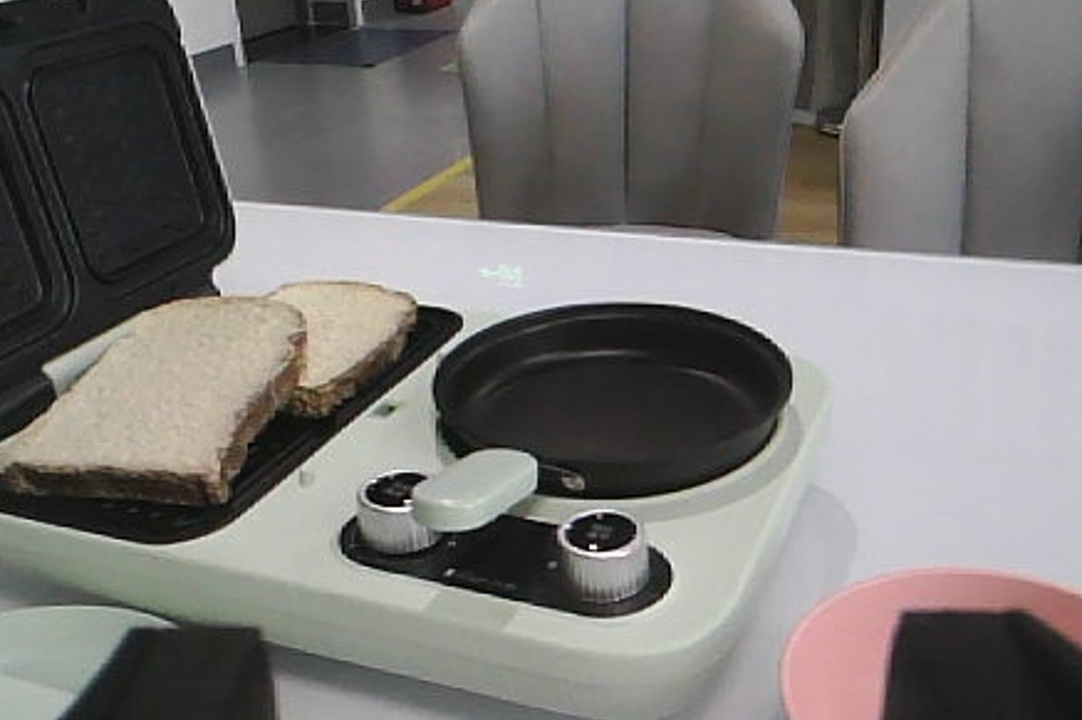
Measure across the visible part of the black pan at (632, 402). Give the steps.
Actual size ≈ 15.6 cm
Opposite edges: (437, 399), (786, 399)
Apparent size = 786 - 437 = 349 px
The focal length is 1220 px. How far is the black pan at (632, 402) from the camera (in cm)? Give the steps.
Distance from the camera = focal length · actual size / apparent size = 1220 · 15.6 / 349 = 54.5 cm
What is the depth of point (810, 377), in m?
0.587
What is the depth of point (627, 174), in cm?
187.1
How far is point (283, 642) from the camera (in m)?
0.476
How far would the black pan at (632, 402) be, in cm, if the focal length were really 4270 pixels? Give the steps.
Distance from the camera = focal length · actual size / apparent size = 4270 · 15.6 / 349 = 190.9 cm
